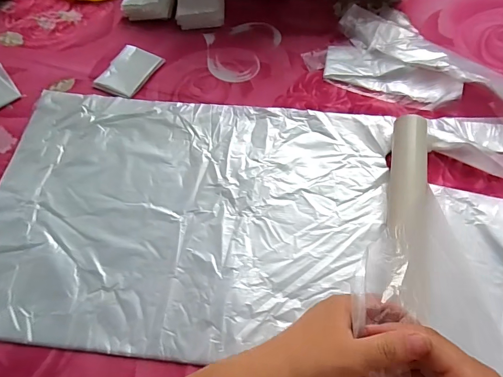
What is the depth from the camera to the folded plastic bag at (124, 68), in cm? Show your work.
Opposite edges: (93, 85), (164, 59)
True size across the view ≈ 10.9 cm
Apparent size = √((164 - 93)² + (85 - 59)²) = 76 px
Focal length ≈ 360 px
Depth = focal length × true size / apparent size = 360 × 10.9 / 76 = 51.6 cm
